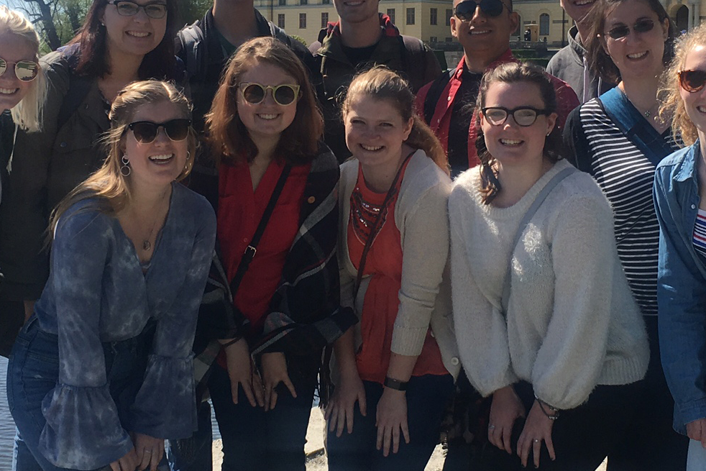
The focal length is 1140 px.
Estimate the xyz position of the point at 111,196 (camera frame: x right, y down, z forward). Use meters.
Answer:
(-0.66, -0.11, 3.15)

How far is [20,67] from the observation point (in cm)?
325

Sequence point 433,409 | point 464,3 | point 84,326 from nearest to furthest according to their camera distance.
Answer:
point 84,326
point 433,409
point 464,3

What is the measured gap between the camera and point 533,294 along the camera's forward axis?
10.7ft

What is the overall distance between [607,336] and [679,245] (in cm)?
35

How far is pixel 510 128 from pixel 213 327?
1079 mm

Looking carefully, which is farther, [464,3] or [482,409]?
[464,3]

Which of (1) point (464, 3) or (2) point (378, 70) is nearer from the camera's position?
(2) point (378, 70)

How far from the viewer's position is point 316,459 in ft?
16.4

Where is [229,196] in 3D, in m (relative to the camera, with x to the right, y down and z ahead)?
(-0.39, -0.12, 3.62)

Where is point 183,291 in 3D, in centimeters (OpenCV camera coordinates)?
(-48, 16, 326)

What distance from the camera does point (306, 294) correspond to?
11.8 ft

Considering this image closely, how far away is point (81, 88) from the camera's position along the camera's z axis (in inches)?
151

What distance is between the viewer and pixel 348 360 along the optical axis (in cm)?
368

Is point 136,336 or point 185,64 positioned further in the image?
point 185,64

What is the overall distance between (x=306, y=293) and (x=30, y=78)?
3.41ft

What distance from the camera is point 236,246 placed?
3.61 meters

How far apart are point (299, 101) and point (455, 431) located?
3.78 ft

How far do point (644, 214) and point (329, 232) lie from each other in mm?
979

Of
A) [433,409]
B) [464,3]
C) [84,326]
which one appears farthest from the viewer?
[464,3]

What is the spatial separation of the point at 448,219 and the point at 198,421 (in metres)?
1.01

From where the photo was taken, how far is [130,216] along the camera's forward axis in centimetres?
322

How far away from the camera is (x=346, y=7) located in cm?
465
